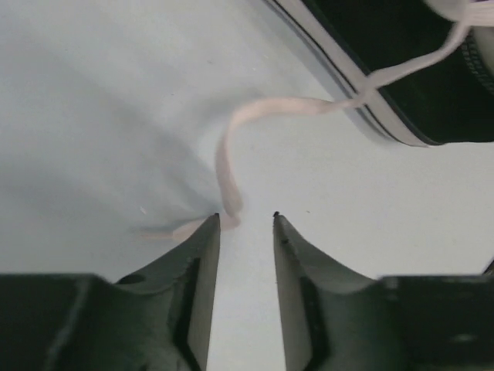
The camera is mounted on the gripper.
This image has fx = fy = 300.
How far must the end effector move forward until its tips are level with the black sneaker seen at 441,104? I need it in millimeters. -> 55
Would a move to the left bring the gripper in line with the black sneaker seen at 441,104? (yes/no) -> No
